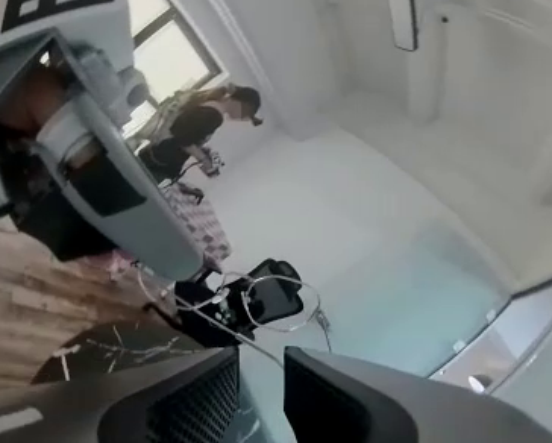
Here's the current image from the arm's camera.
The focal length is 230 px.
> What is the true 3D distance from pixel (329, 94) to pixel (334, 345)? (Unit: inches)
Around 139 inches
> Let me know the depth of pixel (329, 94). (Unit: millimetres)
Around 3424 millimetres
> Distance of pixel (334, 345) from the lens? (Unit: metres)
Around 1.73 metres
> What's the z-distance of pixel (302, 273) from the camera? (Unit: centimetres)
Around 216 centimetres
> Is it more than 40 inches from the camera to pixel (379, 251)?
Yes
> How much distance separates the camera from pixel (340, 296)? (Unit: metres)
Around 1.91 metres
